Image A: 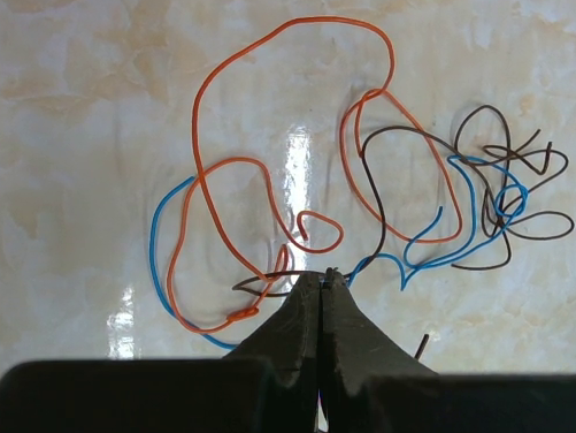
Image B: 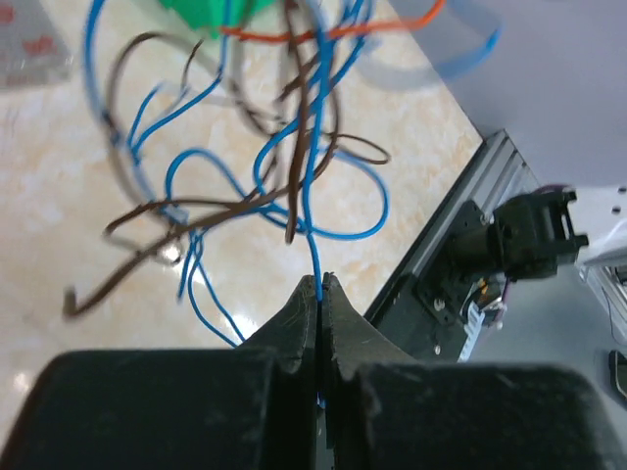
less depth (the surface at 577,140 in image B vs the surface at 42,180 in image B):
the surface at 42,180 in image B
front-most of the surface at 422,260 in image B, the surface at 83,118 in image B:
the surface at 83,118 in image B
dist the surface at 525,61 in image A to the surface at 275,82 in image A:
7 inches
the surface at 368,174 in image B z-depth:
18 inches
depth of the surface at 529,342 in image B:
22 inches
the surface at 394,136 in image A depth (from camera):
10 inches
